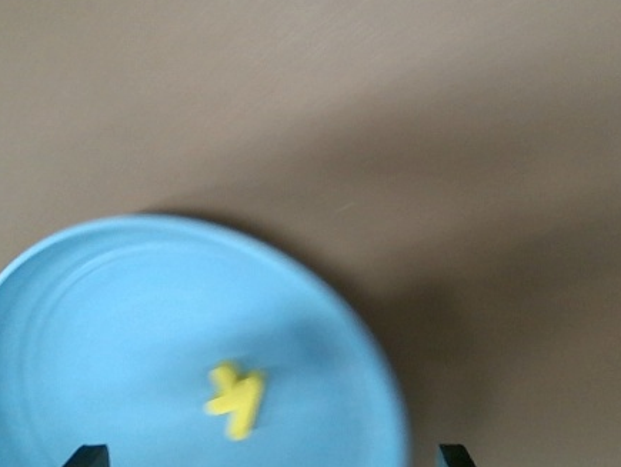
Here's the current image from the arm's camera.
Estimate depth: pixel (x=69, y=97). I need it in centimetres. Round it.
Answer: Approximately 23 centimeters.
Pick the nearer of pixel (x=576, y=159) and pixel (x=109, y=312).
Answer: Pixel (x=576, y=159).
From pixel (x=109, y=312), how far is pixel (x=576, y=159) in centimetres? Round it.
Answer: Approximately 20 centimeters.
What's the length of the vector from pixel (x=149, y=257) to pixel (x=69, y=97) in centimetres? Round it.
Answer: Approximately 7 centimeters.
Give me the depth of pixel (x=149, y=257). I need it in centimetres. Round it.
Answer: Approximately 23 centimeters.
